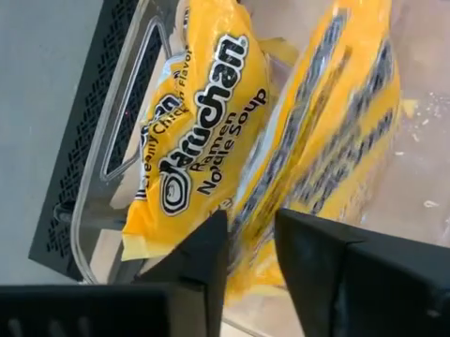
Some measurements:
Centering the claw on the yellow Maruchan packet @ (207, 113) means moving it 17 mm left and 34 mm up.
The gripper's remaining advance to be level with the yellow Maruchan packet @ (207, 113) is 37 mm.
